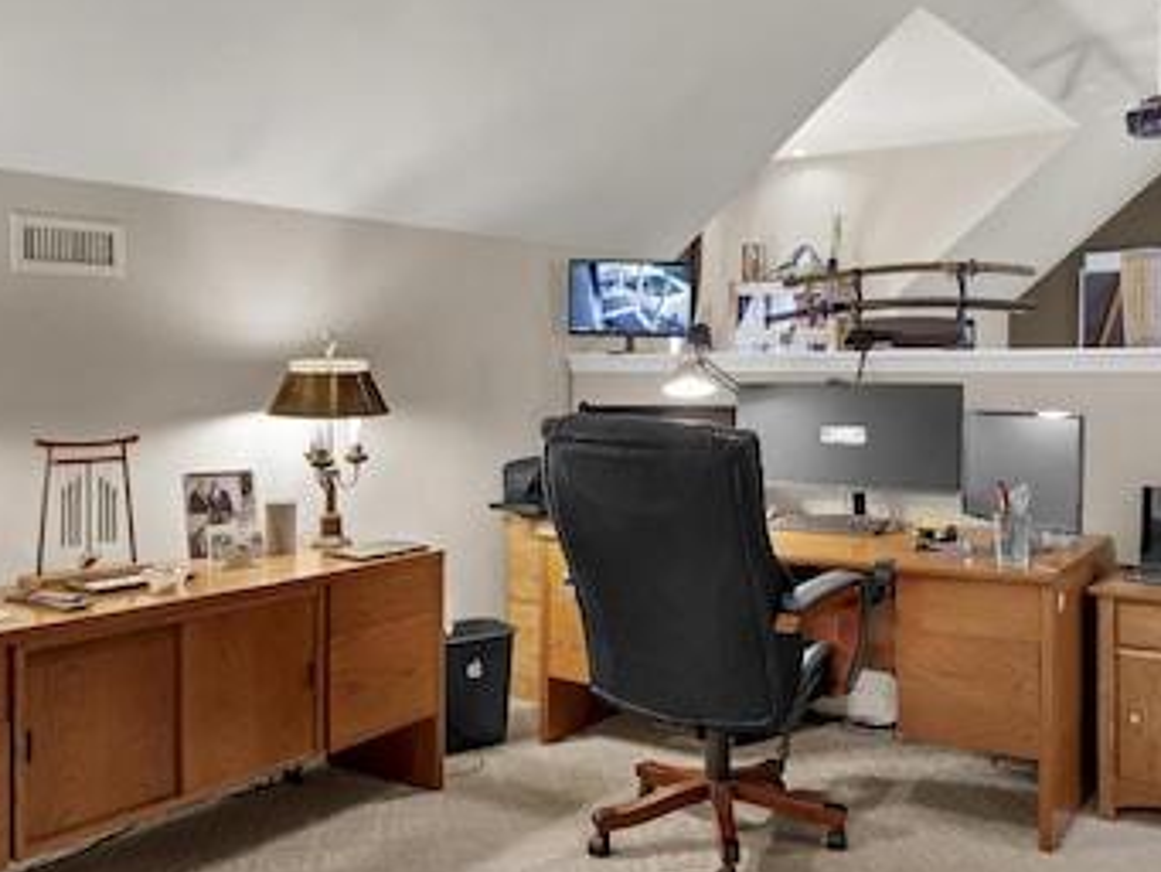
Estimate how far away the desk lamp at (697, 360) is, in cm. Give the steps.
Opposite edges: (700, 321), (700, 398)
True span ≈ 29.0 cm
Span in pixels = 398 - 321 = 77 px
Focal length ≈ 1090 px
Distance from the camera = focal length · true span / span in pixels = 1090 · 29.0 / 77 = 410.5 cm
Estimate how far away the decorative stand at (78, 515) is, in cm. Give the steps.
Opposite edges: (85, 438), (85, 571)
True span ≈ 36.8 cm
Span in pixels = 571 - 438 = 133 px
Distance from the camera = focal length · true span / span in pixels = 1090 · 36.8 / 133 = 301.6 cm
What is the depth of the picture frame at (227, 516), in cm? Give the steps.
Opposite edges: (221, 470), (221, 563)
True span ≈ 26.9 cm
Span in pixels = 563 - 470 = 93 px
Distance from the camera = focal length · true span / span in pixels = 1090 · 26.9 / 93 = 315.3 cm
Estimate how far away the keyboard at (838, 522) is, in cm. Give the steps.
Opposite edges: (771, 518), (889, 527)
True span ≈ 38.5 cm
Span in pixels = √((889 - 771)² + (527 - 518)²) = 118 px
Distance from the camera = focal length · true span / span in pixels = 1090 · 38.5 / 118 = 355.6 cm
